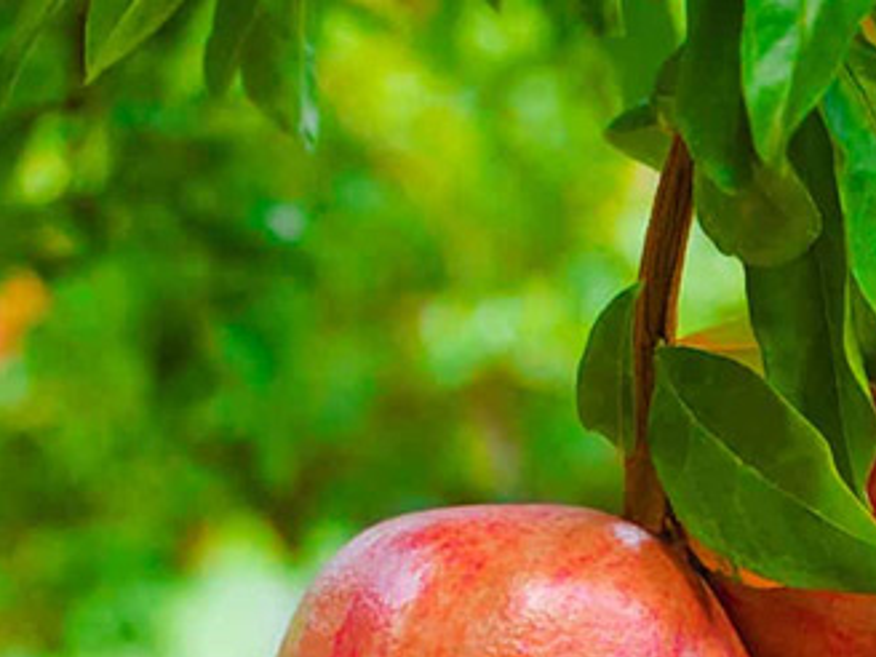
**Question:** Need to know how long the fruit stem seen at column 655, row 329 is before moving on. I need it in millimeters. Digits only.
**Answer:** 67

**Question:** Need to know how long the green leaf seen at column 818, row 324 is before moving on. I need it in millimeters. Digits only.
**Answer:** 63

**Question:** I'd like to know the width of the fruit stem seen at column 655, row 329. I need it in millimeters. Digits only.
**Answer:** 7

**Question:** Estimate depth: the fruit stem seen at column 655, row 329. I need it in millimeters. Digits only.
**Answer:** 548

